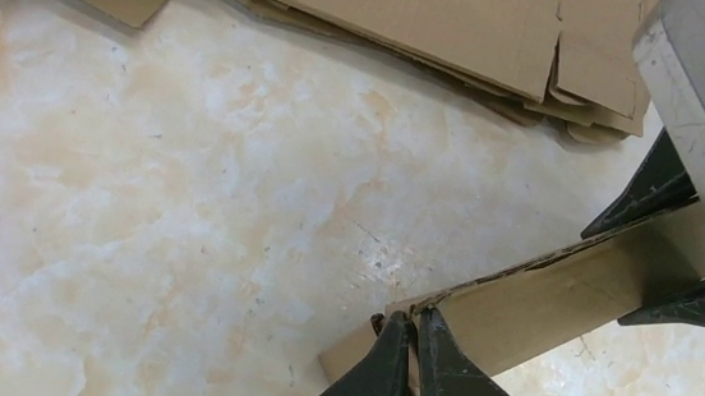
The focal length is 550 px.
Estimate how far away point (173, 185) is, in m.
0.29
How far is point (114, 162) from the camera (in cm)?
28.5
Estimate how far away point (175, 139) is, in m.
0.30
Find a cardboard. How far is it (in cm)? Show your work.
Location: (526, 308)
Edge pixels: (549, 253), (577, 335)
Size in pixels = sqrt((577 - 549)**2 + (335 - 253)**2) = 87 px
True size ~ 2.9 cm
Depth = focal length * true size / size in pixels = 550 * 2.9 / 87 = 18.3 cm
